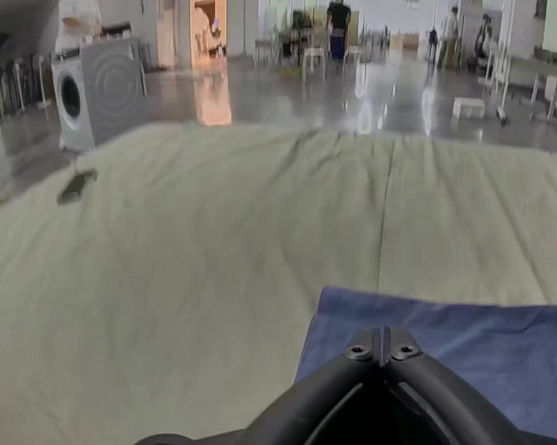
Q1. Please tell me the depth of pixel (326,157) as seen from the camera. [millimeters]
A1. 701 mm

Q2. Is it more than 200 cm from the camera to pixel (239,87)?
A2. Yes

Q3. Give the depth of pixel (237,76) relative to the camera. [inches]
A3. 198.4 in

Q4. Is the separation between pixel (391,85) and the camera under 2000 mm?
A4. No

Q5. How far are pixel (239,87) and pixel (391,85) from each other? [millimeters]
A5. 2206 mm

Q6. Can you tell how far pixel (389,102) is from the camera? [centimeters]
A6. 317.2 cm

